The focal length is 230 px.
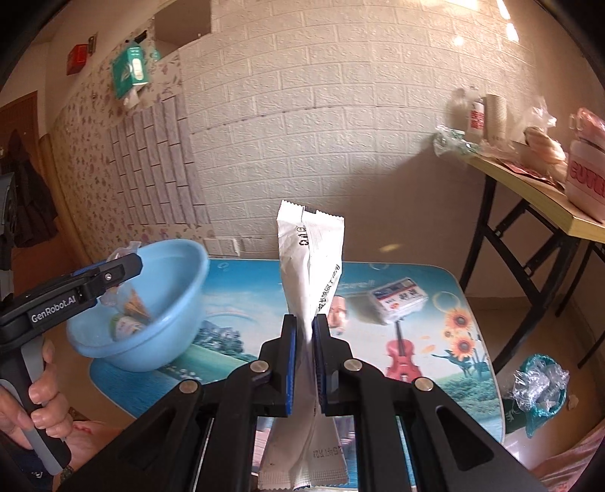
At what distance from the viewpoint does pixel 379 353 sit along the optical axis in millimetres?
254

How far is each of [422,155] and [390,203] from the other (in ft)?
0.675

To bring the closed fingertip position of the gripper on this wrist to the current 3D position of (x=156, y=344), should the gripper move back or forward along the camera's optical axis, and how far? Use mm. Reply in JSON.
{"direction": "forward", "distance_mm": 78}

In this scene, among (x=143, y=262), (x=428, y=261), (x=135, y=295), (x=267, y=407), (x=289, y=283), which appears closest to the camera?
(x=267, y=407)

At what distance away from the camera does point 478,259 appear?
2.528 feet

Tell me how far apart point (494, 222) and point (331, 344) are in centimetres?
87.4

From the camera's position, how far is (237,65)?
1.837 ft

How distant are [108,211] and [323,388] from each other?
1658 millimetres

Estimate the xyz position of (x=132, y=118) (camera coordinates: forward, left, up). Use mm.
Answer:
(711, 803, 668)

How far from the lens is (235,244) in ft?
3.276

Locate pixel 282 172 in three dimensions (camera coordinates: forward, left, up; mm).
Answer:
(774, 74, 307)

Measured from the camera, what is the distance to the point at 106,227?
1169mm

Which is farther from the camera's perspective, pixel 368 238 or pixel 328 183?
pixel 368 238

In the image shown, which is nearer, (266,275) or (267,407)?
(267,407)

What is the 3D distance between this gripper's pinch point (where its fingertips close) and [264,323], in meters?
0.201

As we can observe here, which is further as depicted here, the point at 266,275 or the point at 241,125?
the point at 241,125

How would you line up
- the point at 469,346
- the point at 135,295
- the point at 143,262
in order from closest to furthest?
the point at 469,346, the point at 135,295, the point at 143,262

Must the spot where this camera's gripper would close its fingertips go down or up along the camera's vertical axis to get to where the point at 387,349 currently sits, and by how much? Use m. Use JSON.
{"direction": "down", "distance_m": 0.073}

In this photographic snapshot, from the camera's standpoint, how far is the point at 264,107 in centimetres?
64.5

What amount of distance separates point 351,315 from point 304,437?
9.54 inches

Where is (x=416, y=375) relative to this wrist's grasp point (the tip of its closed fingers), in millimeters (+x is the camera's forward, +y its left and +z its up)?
(88, -128, -95)

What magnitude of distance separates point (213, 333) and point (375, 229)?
0.685 metres

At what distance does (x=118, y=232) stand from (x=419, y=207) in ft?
5.532

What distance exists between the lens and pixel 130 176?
89.8 centimetres

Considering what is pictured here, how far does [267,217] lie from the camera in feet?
2.920

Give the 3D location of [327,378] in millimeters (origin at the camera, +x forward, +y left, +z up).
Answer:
(72, -8, -41)

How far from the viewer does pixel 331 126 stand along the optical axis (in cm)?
64.8
